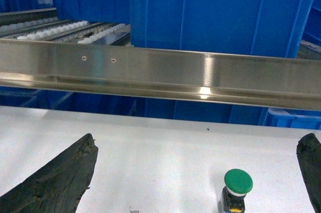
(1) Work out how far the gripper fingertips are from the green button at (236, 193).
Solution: around 25.8 centimetres
